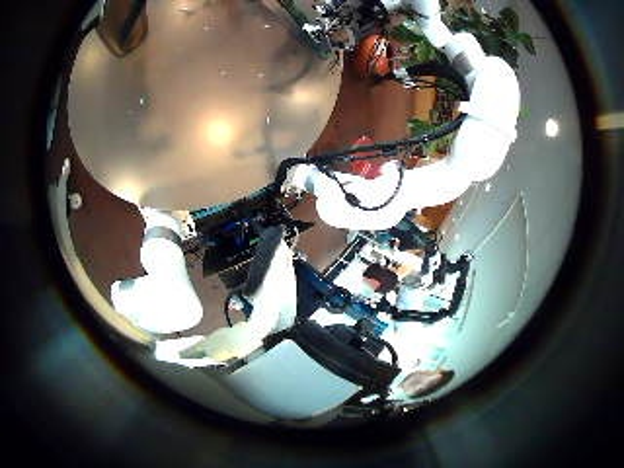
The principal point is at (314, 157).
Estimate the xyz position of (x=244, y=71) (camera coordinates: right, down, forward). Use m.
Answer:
(-0.164, -0.205, 0.294)

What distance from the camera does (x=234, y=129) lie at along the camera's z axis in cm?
31.5

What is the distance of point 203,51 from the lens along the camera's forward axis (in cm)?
21.5

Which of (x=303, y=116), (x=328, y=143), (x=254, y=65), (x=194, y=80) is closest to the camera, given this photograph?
(x=194, y=80)

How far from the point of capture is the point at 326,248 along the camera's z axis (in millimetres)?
2402

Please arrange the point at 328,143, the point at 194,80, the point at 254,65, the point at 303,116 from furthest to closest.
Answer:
1. the point at 328,143
2. the point at 303,116
3. the point at 254,65
4. the point at 194,80

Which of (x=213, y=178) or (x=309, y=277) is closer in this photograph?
(x=213, y=178)

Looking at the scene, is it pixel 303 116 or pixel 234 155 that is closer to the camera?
pixel 234 155

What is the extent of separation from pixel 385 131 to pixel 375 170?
1807 millimetres

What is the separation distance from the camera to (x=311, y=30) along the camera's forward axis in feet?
0.972

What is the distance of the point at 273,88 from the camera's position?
0.361 meters

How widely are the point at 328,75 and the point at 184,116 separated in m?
0.463

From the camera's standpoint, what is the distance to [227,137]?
305 mm

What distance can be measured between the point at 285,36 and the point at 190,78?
27.9 cm

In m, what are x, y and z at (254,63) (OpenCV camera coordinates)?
(-0.146, -0.231, 0.305)

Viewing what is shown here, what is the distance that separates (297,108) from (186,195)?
375mm

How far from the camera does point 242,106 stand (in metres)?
0.315

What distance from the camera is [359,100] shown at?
2.016 m

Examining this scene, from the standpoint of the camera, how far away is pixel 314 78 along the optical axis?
45.0cm

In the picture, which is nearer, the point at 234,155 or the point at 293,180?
the point at 234,155

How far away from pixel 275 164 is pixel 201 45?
1.164ft

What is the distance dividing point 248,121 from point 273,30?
263 mm

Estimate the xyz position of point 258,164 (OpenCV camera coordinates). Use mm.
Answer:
(-150, 17, 379)
